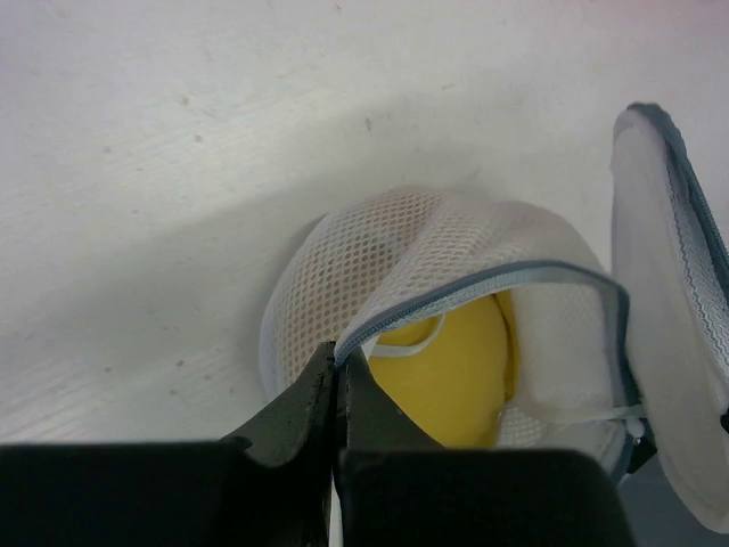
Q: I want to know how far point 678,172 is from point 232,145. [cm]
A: roughly 19.5 centimeters
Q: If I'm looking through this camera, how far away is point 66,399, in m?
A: I'd say 0.210 meters.
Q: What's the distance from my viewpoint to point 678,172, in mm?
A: Its depth is about 137 millimeters.
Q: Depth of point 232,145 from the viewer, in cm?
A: Close to 23.0 centimeters.
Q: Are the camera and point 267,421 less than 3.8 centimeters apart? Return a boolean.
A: False
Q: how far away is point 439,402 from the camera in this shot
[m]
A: About 0.227 meters from the camera.
